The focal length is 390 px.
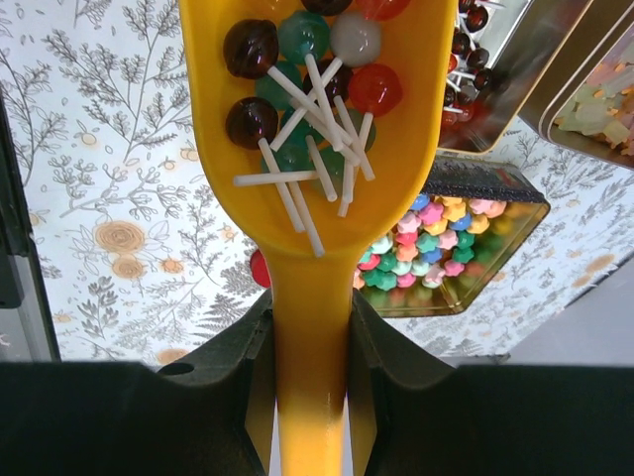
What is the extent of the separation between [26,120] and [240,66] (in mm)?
230

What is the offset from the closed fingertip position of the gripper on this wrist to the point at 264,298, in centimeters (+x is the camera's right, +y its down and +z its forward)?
(-1.5, -0.1, -2.4)

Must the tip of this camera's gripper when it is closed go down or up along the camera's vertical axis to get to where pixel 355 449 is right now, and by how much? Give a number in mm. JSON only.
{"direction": "down", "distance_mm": 32}

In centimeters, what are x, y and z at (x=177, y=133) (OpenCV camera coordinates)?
(-10.0, -7.8, 27.6)

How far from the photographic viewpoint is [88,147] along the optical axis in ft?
0.89

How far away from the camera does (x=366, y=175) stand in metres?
0.10

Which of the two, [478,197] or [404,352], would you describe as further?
[478,197]

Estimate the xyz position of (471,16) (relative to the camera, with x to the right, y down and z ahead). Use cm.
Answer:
(9.8, -14.5, 24.7)

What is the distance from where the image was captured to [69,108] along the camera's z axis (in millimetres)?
248

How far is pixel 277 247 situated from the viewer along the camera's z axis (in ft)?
0.31

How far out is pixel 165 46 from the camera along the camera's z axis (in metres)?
0.23

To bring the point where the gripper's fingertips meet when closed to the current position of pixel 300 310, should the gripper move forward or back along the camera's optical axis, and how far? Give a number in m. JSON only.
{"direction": "back", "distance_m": 0.046}

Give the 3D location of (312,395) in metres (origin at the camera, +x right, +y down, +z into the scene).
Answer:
(-0.001, 0.045, 0.113)

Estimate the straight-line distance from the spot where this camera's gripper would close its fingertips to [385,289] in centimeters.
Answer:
30.0

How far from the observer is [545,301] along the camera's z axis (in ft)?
1.95

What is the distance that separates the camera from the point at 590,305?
62.5 cm

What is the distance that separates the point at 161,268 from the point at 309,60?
0.32 meters

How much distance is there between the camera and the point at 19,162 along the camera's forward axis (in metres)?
0.27

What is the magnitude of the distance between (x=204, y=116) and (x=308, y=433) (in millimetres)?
97

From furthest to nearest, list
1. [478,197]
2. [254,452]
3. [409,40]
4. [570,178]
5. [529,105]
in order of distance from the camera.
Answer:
[570,178] > [478,197] > [529,105] > [409,40] > [254,452]

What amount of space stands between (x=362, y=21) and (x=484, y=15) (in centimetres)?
20.1

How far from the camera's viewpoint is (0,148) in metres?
0.26

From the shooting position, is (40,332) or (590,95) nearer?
(590,95)

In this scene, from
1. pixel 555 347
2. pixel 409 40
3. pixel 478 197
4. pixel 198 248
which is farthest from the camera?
pixel 555 347

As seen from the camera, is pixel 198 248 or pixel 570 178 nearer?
pixel 198 248

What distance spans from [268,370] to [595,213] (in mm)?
498

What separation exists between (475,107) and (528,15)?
6.6 centimetres
